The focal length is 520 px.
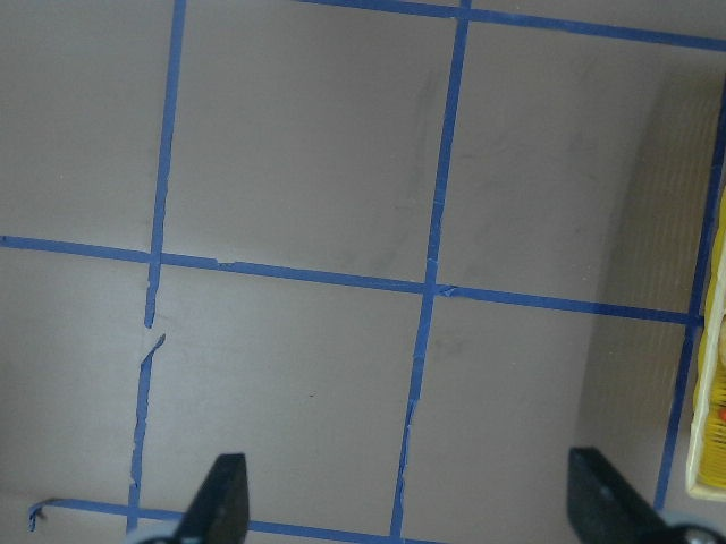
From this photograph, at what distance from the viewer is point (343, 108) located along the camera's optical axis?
0.455m

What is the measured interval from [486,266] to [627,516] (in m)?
0.362

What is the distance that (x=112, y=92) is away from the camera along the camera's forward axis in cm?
45.4

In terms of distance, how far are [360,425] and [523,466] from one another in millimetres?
155

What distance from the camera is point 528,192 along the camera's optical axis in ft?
1.511

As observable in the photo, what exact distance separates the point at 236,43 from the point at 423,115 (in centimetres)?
17.2

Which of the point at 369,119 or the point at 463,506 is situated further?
the point at 463,506

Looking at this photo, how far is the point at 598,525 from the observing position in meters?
0.126

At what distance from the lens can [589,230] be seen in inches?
18.23

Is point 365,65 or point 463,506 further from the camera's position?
point 463,506

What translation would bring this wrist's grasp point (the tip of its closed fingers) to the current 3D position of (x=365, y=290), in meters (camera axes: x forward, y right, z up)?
(0.310, -0.014, 0.040)

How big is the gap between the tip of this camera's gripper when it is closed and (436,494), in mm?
362

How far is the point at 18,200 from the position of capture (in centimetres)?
46.4

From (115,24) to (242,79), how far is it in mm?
118

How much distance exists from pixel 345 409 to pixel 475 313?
14.8 cm

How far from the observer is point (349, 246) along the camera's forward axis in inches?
18.36

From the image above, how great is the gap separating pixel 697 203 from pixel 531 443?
0.853 ft

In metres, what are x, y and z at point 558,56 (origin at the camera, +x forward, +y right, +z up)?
(0.450, 0.162, 0.183)

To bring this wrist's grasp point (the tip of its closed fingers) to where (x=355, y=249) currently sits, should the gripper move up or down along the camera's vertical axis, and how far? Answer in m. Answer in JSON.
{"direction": "up", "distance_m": 0.077}

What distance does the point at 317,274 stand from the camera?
1.538 feet

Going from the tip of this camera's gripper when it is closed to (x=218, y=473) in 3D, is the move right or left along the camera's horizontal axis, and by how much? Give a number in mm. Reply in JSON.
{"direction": "left", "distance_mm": 49}

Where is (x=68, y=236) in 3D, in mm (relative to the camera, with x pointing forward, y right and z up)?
(467, -269, 29)

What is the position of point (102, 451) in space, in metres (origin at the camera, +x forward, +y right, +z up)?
(0.486, -0.249, -0.171)

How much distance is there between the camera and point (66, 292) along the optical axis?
47.2 centimetres
